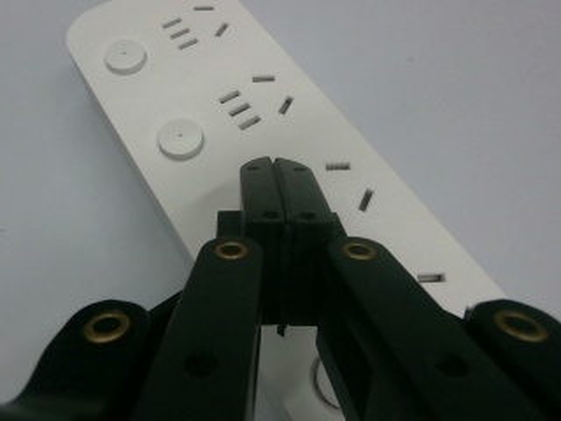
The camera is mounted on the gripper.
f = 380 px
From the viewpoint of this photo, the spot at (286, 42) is 0.184m away.
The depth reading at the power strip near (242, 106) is 0.128m.
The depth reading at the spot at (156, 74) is 0.130m.
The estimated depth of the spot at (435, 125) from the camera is 0.172m.
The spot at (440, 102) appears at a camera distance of 0.177m.
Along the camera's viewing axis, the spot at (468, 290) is 0.109m out.
